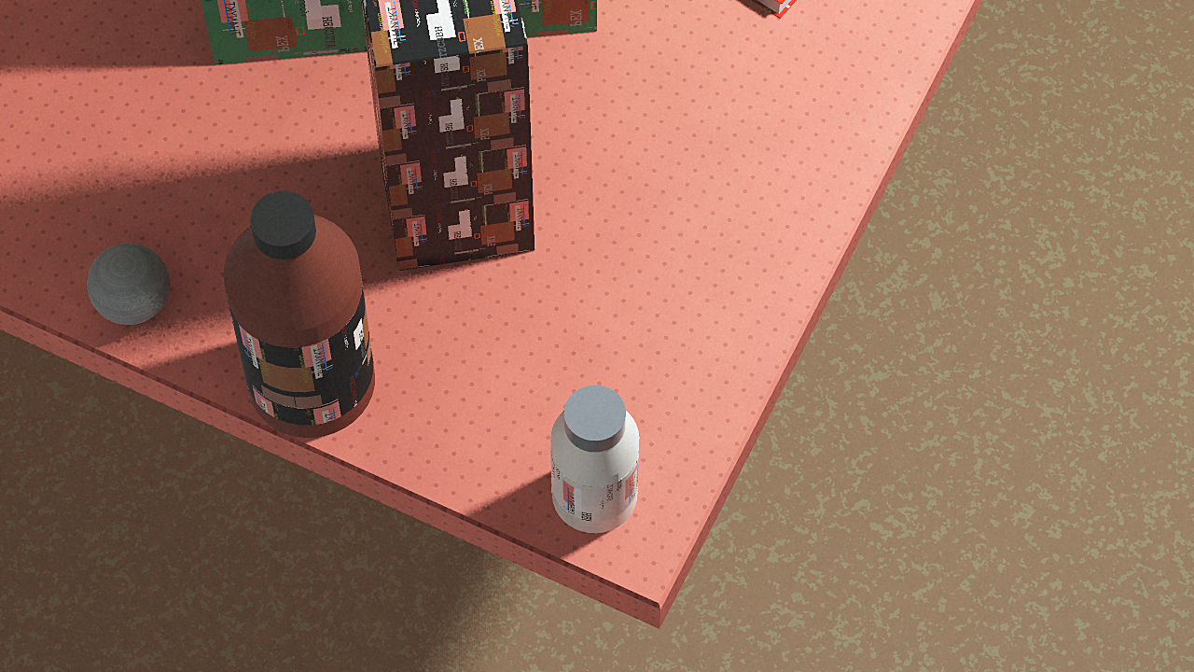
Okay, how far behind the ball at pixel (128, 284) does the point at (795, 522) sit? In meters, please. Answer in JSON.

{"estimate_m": 0.66}

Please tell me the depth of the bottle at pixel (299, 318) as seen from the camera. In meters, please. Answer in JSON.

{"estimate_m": 1.45}

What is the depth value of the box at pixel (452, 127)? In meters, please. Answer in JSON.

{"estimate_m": 1.48}

